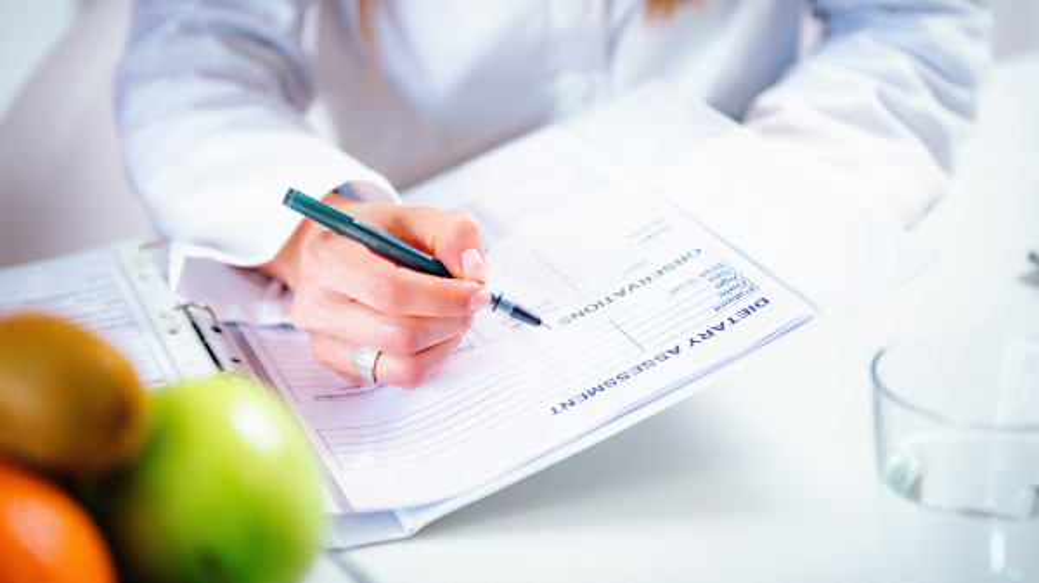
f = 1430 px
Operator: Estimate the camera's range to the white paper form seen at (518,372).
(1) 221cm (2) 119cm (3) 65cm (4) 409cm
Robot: (3) 65cm
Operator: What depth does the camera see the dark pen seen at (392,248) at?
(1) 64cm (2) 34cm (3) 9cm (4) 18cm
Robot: (1) 64cm
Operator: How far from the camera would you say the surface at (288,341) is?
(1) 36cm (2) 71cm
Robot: (2) 71cm
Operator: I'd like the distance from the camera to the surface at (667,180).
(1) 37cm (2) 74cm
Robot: (2) 74cm
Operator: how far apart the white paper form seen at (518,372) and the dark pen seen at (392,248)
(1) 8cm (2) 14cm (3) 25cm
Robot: (1) 8cm
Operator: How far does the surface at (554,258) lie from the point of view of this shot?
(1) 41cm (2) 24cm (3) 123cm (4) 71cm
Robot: (4) 71cm
